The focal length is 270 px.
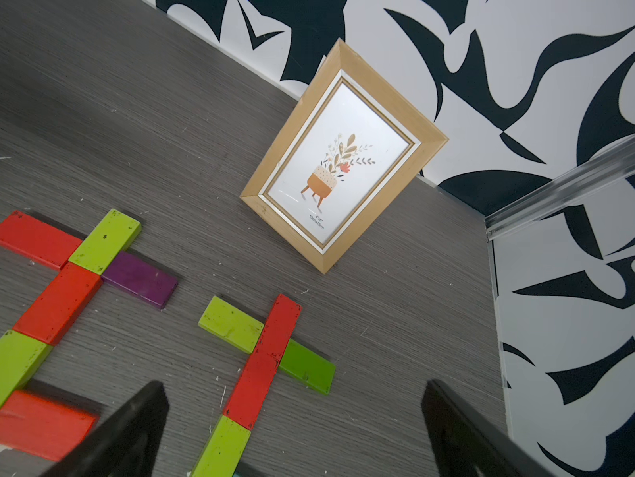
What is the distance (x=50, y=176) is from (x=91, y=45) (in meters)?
0.212

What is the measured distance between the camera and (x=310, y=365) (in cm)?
27.8

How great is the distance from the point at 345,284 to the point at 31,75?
1.479ft

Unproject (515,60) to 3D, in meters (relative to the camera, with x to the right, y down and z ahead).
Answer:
(0.280, -0.236, 0.402)

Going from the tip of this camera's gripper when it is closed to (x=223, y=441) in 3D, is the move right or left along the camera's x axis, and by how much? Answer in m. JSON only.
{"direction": "left", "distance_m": 0.074}

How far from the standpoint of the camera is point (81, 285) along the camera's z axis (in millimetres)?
219

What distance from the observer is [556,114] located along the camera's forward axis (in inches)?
17.20

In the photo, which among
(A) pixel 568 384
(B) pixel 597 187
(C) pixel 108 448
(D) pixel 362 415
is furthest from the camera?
(B) pixel 597 187

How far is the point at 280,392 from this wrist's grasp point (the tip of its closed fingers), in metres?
0.200

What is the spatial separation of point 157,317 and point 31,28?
40.1 cm

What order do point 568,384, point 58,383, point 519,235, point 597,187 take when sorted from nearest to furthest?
1. point 58,383
2. point 568,384
3. point 597,187
4. point 519,235

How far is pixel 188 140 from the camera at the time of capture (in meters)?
0.348

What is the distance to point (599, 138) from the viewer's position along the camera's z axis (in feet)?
1.463

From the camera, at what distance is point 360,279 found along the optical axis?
371 millimetres

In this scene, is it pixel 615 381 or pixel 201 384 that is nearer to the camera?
pixel 201 384

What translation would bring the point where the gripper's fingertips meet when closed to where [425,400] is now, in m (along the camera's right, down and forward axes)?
(0.044, 0.002, 0.002)

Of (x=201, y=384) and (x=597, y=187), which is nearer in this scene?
(x=201, y=384)

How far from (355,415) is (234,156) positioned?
33.6 cm

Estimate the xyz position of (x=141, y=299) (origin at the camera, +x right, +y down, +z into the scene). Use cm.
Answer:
(-16.7, 5.4, 24.0)

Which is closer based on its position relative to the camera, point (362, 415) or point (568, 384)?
point (362, 415)

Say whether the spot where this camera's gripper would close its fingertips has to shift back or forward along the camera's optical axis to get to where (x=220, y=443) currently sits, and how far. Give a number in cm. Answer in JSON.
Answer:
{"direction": "forward", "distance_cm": 12.3}

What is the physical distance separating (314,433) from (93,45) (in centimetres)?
53.8

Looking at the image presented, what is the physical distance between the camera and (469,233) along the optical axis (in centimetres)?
53.3

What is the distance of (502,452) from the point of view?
6.5cm

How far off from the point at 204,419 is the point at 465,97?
0.542 meters

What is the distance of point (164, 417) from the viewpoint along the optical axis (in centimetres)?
9.0

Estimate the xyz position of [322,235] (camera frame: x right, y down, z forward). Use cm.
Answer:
(0.5, -0.3, 32.8)
